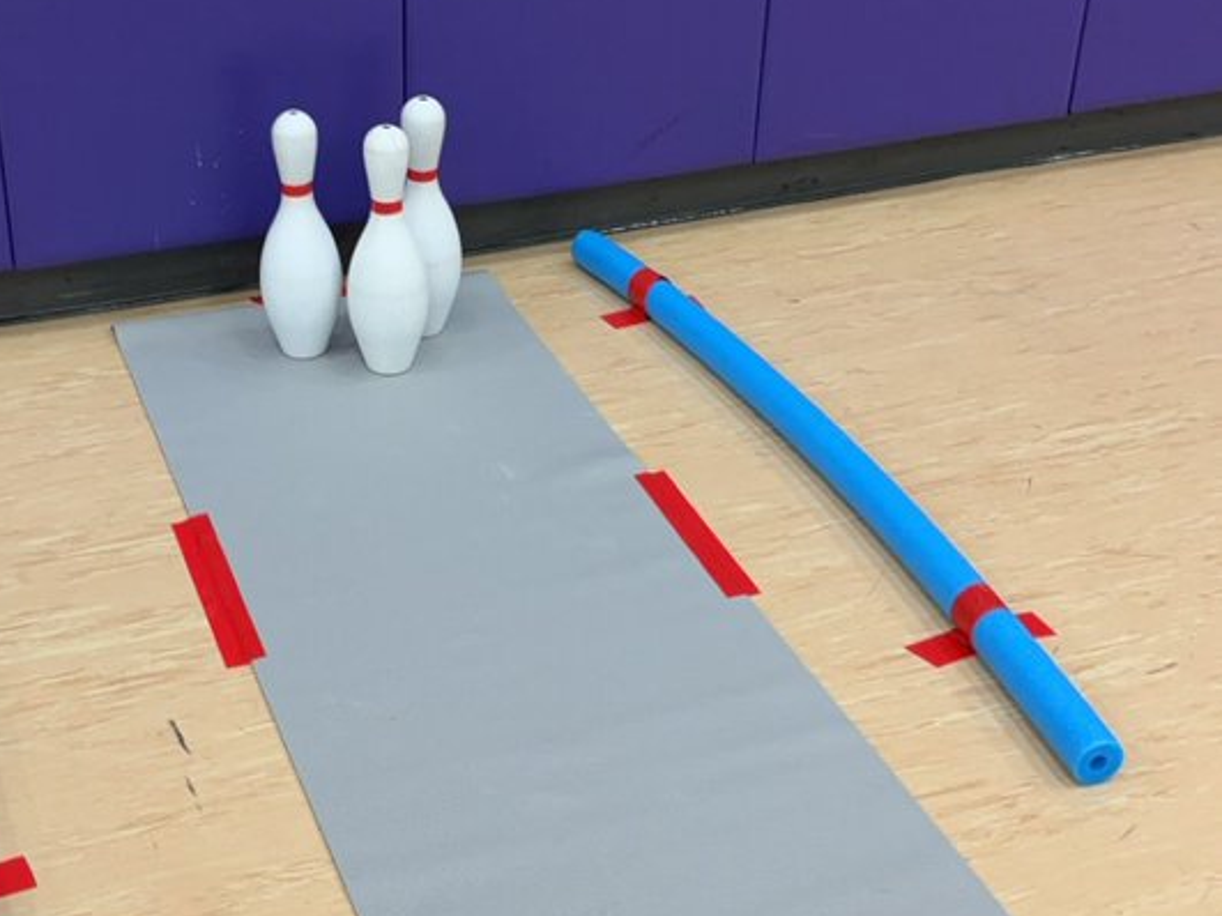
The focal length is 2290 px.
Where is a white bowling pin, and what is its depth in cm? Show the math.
Position in the image: (387, 263)
Endpoints: (385, 123), (387, 376)
Apparent span = √((387 - 385)² + (376 - 123)²) = 253 px
Actual span ≈ 33.1 cm
Distance from the camera = focal length · actual span / apparent span = 2290 · 33.1 / 253 = 299.6 cm
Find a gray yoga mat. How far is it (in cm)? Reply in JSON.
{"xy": [581, 779], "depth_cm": 234.3}
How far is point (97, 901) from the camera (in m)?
2.203
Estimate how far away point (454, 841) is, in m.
2.264
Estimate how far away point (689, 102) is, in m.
3.450
